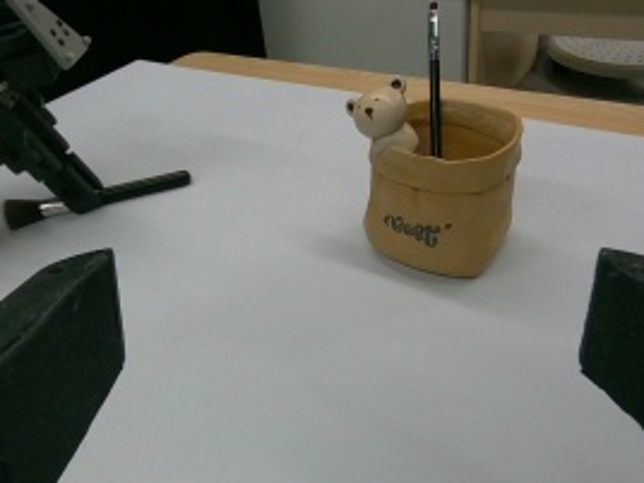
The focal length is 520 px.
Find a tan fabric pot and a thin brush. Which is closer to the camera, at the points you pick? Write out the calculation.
Tan fabric pot: at (440, 198), depth: about 25.9 cm
Thin brush: at (22, 210), depth: about 40.4 cm
Depths: 25.9 < 40.4
Closer: tan fabric pot
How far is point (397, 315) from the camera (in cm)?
27.5
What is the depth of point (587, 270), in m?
0.281
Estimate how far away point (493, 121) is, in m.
0.283
